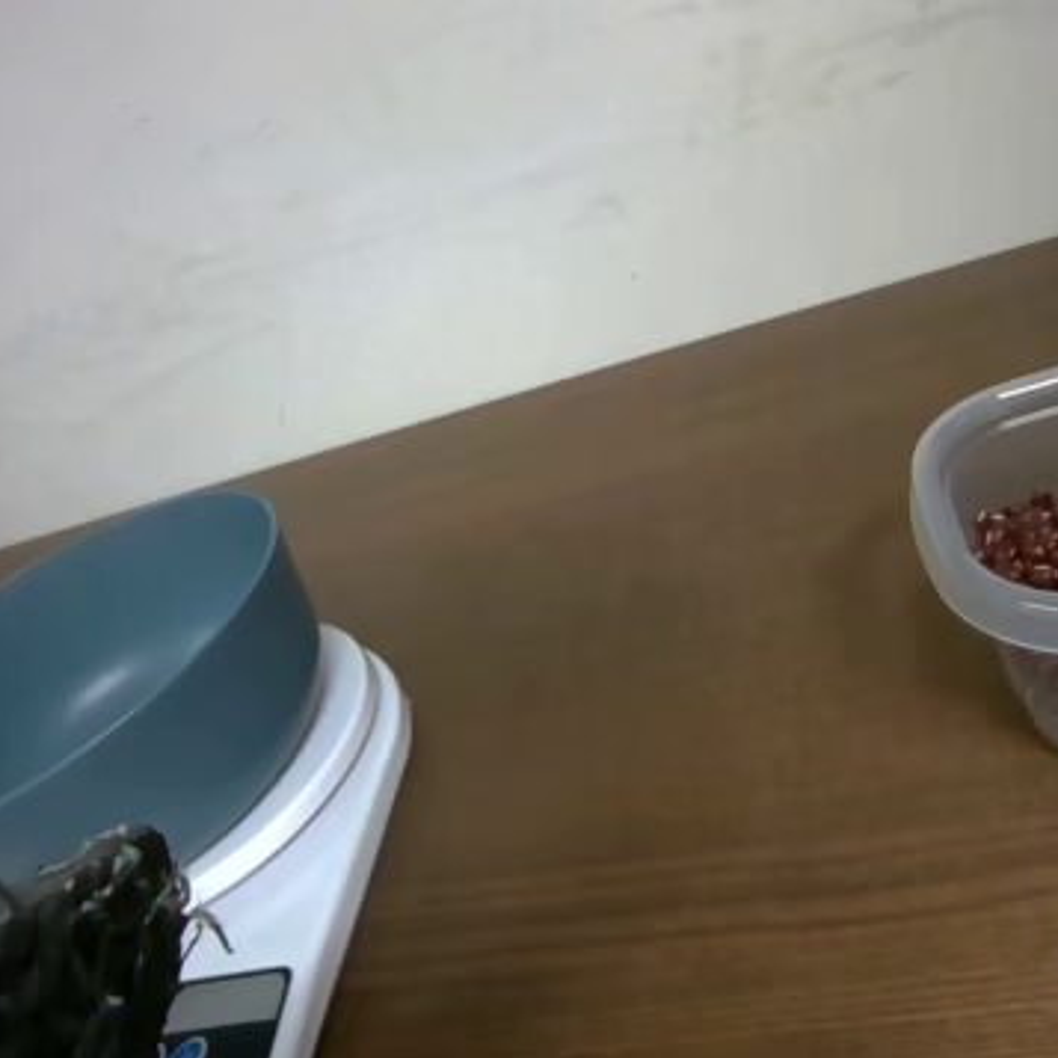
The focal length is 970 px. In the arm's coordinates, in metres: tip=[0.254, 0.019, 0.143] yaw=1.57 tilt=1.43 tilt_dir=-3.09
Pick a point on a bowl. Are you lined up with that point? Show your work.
Bowl: at (131, 742)
Spot straight below the gripper: below the picture
Error right in the picture ≈ -0.169 m
Error up in the picture ≈ 0.124 m
Picture right, in the arm's axes = (cos(yaw), sin(yaw)) = (cos(1.57), sin(1.57)) = (0.001, 1.000)
Picture up, in the arm's axes = (-sin(yaw), cos(yaw)) = (-1.000, 0.001)
Move = error right × picture right + error up × picture up = -0.169 × (0.001, 1.000) + 0.124 × (-1.000, 0.001) = (-0.124, -0.169) m
New position = tip + move = (0.254, 0.019) + (-0.124, -0.169) = (0.130, -0.150) m
Distance to move = √((-0.124)² + (-0.169)²) = 0.210 m
Lined up (within 0.02 m)? 0.210 ≥ 0.02, so no
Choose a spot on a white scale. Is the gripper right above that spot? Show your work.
White scale: at (283, 872)
Spot straight below the gripper: below the picture
Error right in the picture ≈ -0.170 m
Error up in the picture ≈ 0.136 m
Picture right, in the arm's axes = (cos(yaw), sin(yaw)) = (cos(1.57), sin(1.57)) = (0.001, 1.000)
Picture up, in the arm's axes = (-sin(yaw), cos(yaw)) = (-1.000, 0.001)
Move = error right × picture right + error up × picture up = -0.170 × (0.001, 1.000) + 0.136 × (-1.000, 0.001) = (-0.136, -0.170) m
New position = tip + move = (0.254, 0.019) + (-0.136, -0.170) = (0.118, -0.151) m
Distance to move = √((-0.136)² + (-0.170)²) = 0.218 m
Lined up (within 0.02 m)? 0.218 ≥ 0.02, so no
